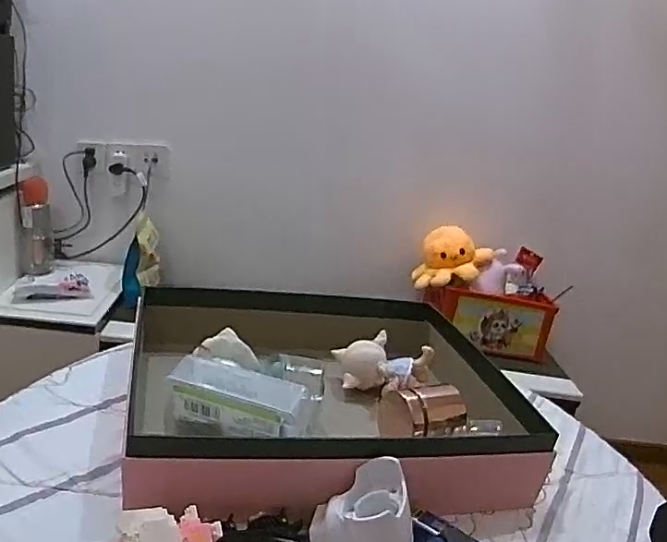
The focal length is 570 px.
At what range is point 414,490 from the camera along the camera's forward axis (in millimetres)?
331

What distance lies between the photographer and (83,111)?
1.40 meters

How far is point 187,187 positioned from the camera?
1482 millimetres

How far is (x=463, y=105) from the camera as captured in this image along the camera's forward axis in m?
1.49

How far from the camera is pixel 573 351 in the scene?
1.71 m

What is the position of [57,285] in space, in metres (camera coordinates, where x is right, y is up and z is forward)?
(-0.665, -0.023, 1.273)

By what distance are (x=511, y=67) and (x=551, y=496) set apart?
1347mm

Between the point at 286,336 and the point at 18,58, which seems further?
the point at 18,58

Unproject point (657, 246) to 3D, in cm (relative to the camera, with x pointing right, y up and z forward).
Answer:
(106.8, 12.4, 164.4)

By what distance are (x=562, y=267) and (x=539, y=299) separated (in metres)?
0.25

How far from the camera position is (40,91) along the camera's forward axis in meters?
1.36

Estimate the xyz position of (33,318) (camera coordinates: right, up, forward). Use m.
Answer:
(-0.667, -0.093, 1.148)

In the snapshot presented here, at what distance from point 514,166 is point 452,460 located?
1354mm

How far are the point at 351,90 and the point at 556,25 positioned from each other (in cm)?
65.0

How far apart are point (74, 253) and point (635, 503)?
148.2 cm

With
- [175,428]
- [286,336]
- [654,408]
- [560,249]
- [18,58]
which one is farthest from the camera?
[654,408]

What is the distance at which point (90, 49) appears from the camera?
1349 millimetres

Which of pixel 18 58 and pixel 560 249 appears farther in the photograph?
pixel 560 249

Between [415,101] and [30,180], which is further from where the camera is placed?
[415,101]

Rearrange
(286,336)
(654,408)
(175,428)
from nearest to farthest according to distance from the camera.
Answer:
(175,428), (286,336), (654,408)

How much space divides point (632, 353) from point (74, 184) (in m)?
1.81

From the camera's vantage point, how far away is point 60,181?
1427mm

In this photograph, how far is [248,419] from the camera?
0.33 metres
